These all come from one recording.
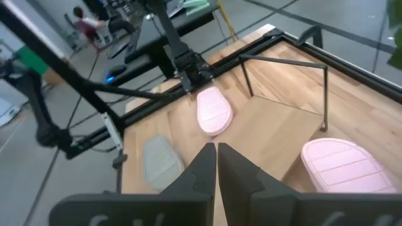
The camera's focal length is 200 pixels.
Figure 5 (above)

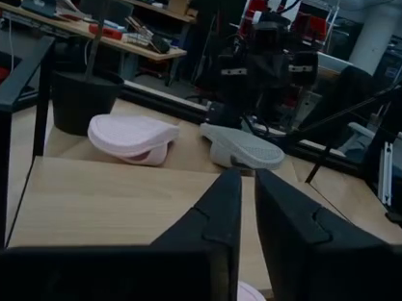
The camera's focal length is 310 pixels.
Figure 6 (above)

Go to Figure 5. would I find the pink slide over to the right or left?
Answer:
right
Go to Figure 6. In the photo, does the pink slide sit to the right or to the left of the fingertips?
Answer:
left
